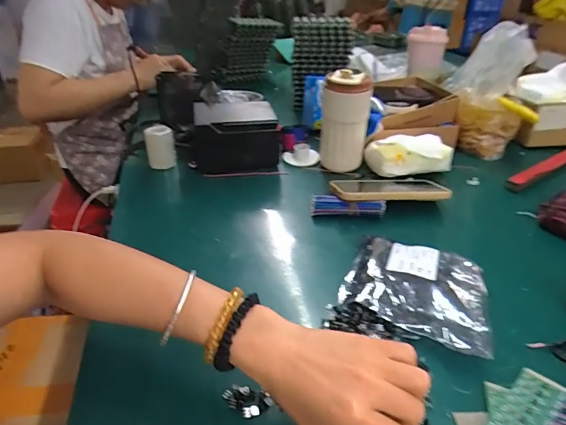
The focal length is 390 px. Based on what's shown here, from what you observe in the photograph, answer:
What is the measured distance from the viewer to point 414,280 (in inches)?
16.54

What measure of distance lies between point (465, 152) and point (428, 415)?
0.56 meters

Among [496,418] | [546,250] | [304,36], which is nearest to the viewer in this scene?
[496,418]

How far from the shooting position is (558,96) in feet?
2.44

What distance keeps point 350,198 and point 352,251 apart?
9.4 cm

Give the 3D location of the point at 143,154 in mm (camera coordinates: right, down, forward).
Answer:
(-248, -103, 699)

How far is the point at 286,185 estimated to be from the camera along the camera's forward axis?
2.164 feet

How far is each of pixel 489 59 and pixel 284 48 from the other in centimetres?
120.5

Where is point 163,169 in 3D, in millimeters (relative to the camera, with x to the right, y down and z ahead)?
(-211, -76, 692)

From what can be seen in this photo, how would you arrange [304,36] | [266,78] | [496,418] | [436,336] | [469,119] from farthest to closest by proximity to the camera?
[266,78] → [304,36] → [469,119] → [436,336] → [496,418]

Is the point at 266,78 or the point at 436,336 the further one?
the point at 266,78

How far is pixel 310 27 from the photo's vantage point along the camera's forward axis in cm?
93.6

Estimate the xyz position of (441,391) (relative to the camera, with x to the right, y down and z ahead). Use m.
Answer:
(0.135, 0.152, 0.333)

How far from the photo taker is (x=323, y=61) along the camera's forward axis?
99.6cm

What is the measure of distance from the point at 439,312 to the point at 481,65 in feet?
1.83

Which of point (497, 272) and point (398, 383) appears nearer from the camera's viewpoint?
point (398, 383)

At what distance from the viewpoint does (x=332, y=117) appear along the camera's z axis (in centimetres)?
63.5

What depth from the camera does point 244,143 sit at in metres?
0.70

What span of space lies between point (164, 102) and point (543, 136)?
2.796ft

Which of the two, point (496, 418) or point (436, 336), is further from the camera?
point (436, 336)

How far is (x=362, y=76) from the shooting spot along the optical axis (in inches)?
24.41

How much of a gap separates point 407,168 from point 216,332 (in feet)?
1.54

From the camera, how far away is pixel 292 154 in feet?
2.37
